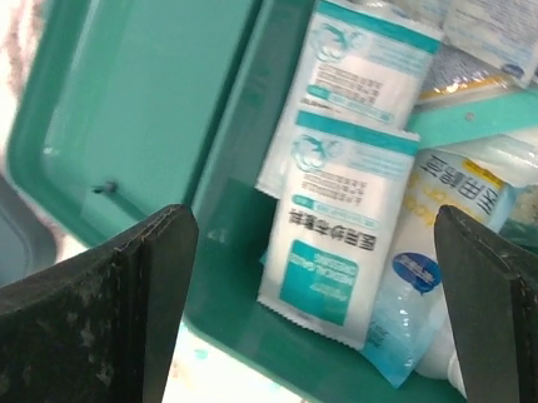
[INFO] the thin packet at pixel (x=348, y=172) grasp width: 5.6 centimeters
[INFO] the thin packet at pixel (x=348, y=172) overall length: 9.8 centimeters
